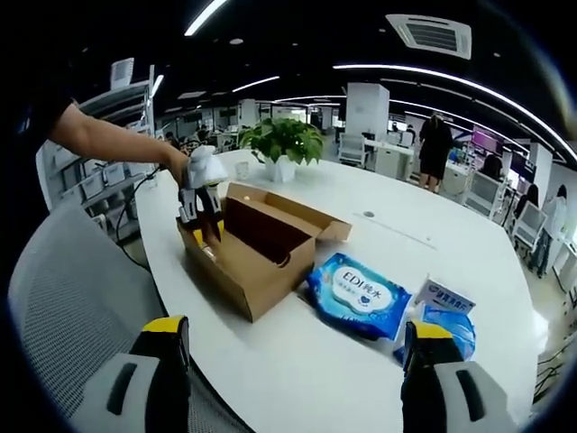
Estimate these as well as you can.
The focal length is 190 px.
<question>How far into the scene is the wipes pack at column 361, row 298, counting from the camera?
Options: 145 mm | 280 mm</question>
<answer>280 mm</answer>
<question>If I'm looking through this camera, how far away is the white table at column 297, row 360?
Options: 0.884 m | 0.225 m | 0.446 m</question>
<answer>0.225 m</answer>
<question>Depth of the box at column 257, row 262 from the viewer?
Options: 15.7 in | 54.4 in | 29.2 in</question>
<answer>15.7 in</answer>
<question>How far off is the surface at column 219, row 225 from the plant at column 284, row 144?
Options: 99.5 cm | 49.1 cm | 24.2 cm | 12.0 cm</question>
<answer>49.1 cm</answer>
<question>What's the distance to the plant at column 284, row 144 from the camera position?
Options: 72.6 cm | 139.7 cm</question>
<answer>72.6 cm</answer>
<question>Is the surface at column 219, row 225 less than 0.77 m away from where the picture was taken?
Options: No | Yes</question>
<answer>Yes</answer>
